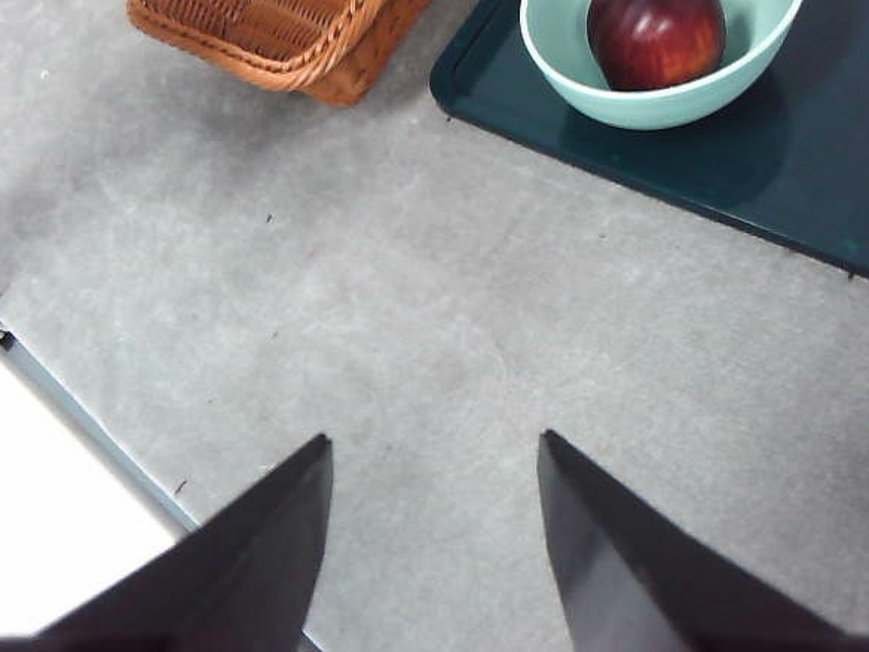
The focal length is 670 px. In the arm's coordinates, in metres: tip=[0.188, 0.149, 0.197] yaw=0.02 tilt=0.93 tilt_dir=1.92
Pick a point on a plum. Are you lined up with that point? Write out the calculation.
Plum: pixel (657, 21)
Where the gripper would land if lowered vertically: (603, 561)
Error right in the image ≈ 0.057 m
Error up in the image ≈ 0.205 m
Image right, in the arm's axes = (cos(yaw), sin(yaw)) = (cos(0.02), sin(0.02)) = (1.000, 0.020)
Image up, in the arm's axes = (-sin(yaw), cos(yaw)) = (-0.020, 1.000)
Move = error right × image right + error up × image up = 0.057 × (1.000, 0.020) + 0.205 × (-0.020, 1.000) = (0.053, 0.206) m
New position = tip + move = (0.188, 0.149) + (0.053, 0.206) = (0.241, 0.355) m
Length of the move = √(0.053² + 0.206²) = 0.213 m
Lined up (within 0.02 m)? 0.213 ≥ 0.02, so no
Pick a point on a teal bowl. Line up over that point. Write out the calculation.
Teal bowl: pixel (569, 45)
Where the gripper would land if lowered vertically: (603, 561)
Error right in the image ≈ 0.017 m, ignoring height (the point only appears left of the landing spot because of the viewpoint)
Error up in the image ≈ 0.237 m
Image right, in the arm's axes = (cos(yaw), sin(yaw)) = (cos(0.02), sin(0.02)) = (1.000, 0.020)
Image up, in the arm's axes = (-sin(yaw), cos(yaw)) = (-0.020, 1.000)
Move = error right × image right + error up × image up = 0.017 × (1.000, 0.020) + 0.237 × (-0.020, 1.000) = (0.012, 0.237) m
New position = tip + move = (0.188, 0.149) + (0.012, 0.237) = (0.200, 0.386) m
Length of the move = √(0.012² + 0.237²) = 0.237 m
Lined up to begin with (within 0.02 m)? 0.237 ≥ 0.02, so no
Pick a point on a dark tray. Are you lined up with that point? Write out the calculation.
Dark tray: pixel (777, 177)
Where the gripper would land if lowered vertically: (603, 561)
Error right in the image ≈ 0.095 m
Error up in the image ≈ 0.154 m
Image right, in the arm's axes = (cos(yaw), sin(yaw)) = (cos(0.02), sin(0.02)) = (1.000, 0.020)
Image up, in the arm's axes = (-sin(yaw), cos(yaw)) = (-0.020, 1.000)
Move = error right × image right + error up × image up = 0.095 × (1.000, 0.020) + 0.154 × (-0.020, 1.000) = (0.092, 0.156) m
New position = tip + move = (0.188, 0.149) + (0.092, 0.156) = (0.280, 0.305) m
Length of the move = √(0.092² + 0.156²) = 0.181 m
Lined up (within 0.02 m)? 0.181 ≥ 0.02, so no
